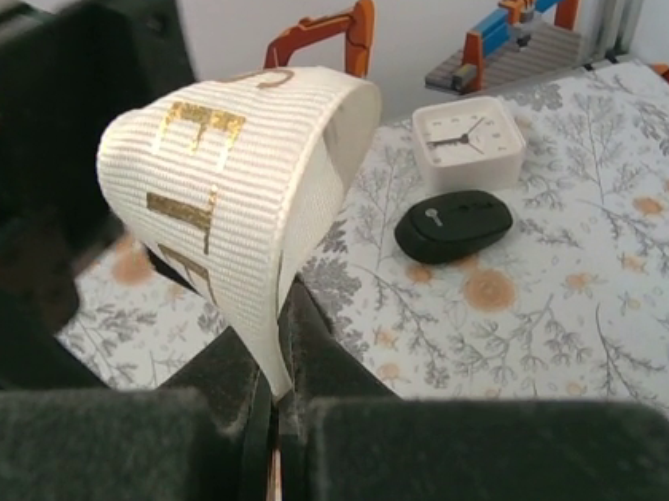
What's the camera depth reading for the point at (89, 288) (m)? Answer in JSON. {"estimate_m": 0.55}
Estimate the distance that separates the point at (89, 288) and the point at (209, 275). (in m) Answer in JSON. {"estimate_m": 0.49}
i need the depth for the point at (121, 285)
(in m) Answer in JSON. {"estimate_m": 0.55}
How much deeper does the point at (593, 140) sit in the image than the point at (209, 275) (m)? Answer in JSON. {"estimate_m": 0.51}
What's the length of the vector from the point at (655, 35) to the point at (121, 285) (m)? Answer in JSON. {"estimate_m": 0.61}
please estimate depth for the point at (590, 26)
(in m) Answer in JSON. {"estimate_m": 0.72}
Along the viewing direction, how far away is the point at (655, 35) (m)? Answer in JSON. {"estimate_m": 0.68}
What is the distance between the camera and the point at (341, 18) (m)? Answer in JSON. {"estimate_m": 0.63}
